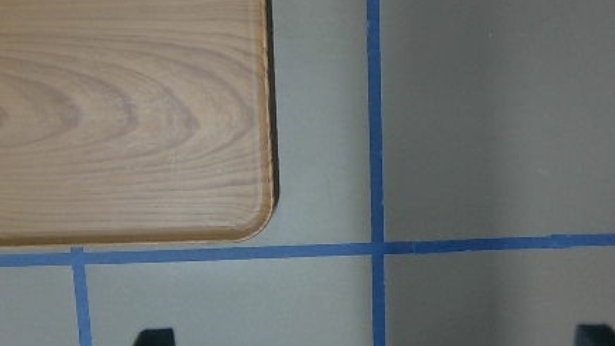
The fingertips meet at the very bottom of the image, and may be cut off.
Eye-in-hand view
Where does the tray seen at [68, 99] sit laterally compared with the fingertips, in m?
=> left by 0.207 m
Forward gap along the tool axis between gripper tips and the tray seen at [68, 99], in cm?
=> 34.9 cm
